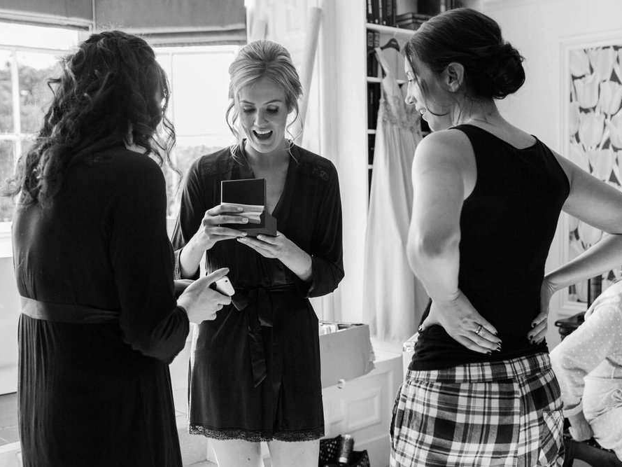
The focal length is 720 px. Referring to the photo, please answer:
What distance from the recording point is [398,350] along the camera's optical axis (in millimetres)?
3863

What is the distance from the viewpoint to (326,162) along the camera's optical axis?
1988mm

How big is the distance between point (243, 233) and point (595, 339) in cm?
152

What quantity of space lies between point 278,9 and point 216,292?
2.88 metres

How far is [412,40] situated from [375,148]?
2.73m

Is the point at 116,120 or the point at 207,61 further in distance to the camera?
the point at 207,61

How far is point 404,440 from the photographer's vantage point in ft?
4.10

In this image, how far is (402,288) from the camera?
3951 mm

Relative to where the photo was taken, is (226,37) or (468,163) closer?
(468,163)

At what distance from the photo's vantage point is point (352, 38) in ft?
13.0

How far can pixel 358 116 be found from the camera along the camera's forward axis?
3981 millimetres

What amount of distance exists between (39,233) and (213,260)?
682mm

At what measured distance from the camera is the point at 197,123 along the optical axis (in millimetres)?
4283

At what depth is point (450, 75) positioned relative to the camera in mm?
1254

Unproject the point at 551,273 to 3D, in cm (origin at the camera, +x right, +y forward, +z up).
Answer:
(52, 154, -9)

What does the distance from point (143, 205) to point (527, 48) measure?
3.82 m

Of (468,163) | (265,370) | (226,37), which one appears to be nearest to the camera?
(468,163)

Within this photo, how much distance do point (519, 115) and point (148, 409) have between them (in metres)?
3.80

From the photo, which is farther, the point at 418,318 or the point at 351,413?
the point at 418,318

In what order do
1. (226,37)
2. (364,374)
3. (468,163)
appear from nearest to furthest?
(468,163), (364,374), (226,37)

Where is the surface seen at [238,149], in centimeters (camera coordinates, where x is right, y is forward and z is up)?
(-20, 195, 23)

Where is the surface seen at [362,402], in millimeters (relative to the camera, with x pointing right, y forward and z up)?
(252, 3528, -835)

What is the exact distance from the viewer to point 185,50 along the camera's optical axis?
13.7ft
